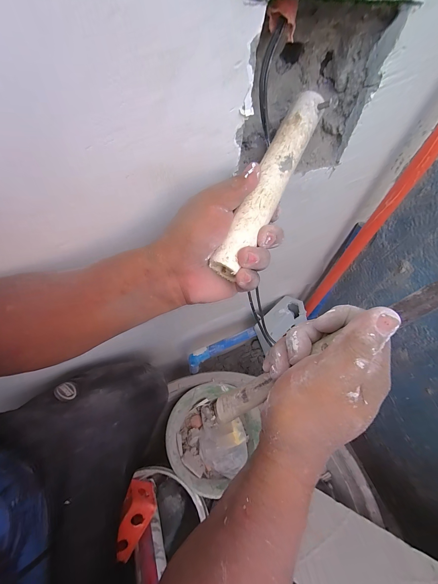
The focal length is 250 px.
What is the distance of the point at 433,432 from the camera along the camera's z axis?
444 mm

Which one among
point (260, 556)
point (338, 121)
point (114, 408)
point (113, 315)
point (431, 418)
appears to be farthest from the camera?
point (431, 418)

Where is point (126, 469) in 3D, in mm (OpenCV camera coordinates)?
(-128, 248, 350)

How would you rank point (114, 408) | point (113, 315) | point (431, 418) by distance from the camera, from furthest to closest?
point (431, 418) → point (114, 408) → point (113, 315)

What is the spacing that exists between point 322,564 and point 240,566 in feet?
1.379

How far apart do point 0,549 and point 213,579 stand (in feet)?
0.685

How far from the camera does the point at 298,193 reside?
1.057ft

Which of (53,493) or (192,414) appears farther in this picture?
(192,414)

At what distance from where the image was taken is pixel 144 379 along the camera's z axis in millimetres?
416

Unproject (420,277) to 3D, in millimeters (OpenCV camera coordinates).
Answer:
(311, -22, 389)

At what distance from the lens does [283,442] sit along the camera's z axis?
0.156 meters

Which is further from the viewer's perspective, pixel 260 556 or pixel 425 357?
pixel 425 357

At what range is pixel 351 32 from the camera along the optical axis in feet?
0.785

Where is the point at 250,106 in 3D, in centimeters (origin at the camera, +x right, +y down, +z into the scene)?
(2.6, -15.3, 20.7)

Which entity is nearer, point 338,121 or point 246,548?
point 246,548

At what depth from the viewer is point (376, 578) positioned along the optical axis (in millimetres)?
391

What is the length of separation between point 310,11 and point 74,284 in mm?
321

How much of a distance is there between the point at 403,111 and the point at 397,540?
24.96 inches

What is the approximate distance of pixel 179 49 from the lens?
0.163 m

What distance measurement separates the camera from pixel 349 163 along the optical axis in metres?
0.312

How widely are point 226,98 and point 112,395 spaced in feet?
1.328

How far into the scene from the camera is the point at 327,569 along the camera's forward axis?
41.4 centimetres

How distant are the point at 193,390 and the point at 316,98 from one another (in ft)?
1.740
